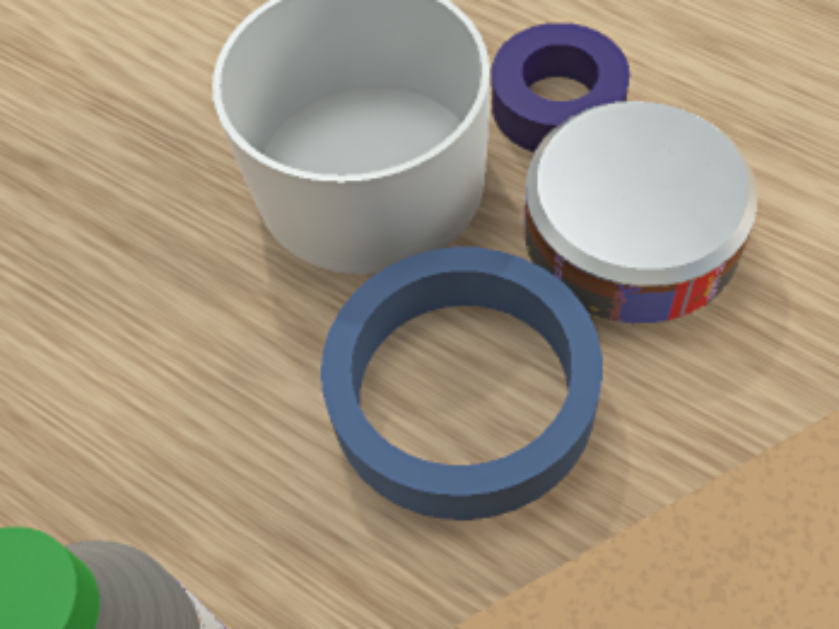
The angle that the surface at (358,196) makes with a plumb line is 1°.
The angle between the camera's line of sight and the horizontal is 58°.
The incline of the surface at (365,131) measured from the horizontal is 0°.
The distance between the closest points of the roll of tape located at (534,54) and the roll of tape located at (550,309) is 7 centimeters.
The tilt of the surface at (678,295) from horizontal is 90°.
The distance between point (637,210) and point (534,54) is 10 centimeters.
